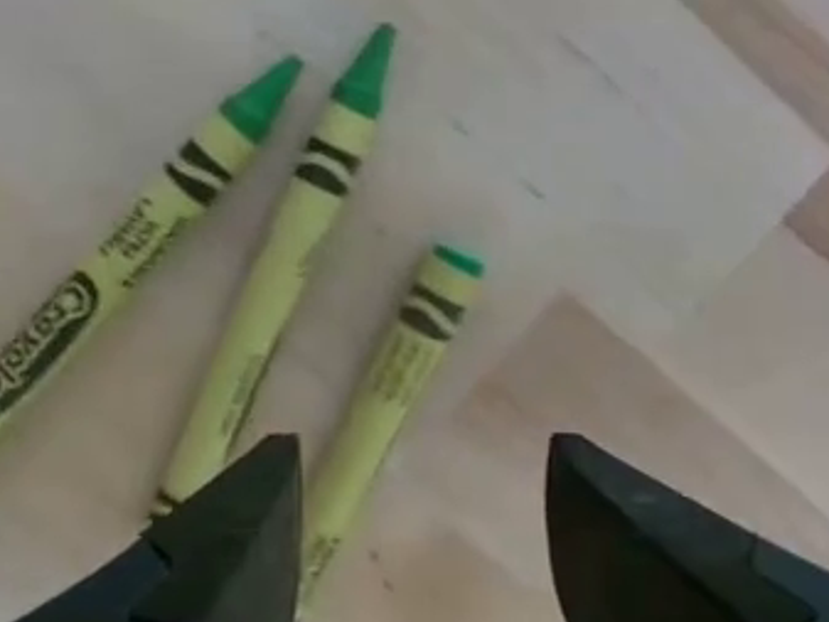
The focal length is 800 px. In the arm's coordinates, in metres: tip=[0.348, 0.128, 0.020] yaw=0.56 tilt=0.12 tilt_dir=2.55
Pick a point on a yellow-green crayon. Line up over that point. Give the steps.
Yellow-green crayon: at (198, 175)
Spot straight below the gripper: (435, 417)
Offset right in the image ≈ -0.036 m
Offset up in the image ≈ 0.039 m
Image right, in the arm's axes = (cos(yaw), sin(yaw)) = (cos(0.56), sin(0.56)) = (0.847, 0.531)
Image up, in the arm's axes = (-sin(yaw), cos(yaw)) = (-0.531, 0.847)
Move = offset right × image right + offset up × image up = -0.036 × (0.847, 0.531) + 0.039 × (-0.531, 0.847) = (-0.051, 0.014) m
Goal = tip + move = (0.348, 0.128) + (-0.051, 0.014) = (0.297, 0.142) m
Distance to move = √((-0.051)² + 0.014²) = 0.053 m
Lined up already (within 0.02 m)? 0.053 ≥ 0.02, so no
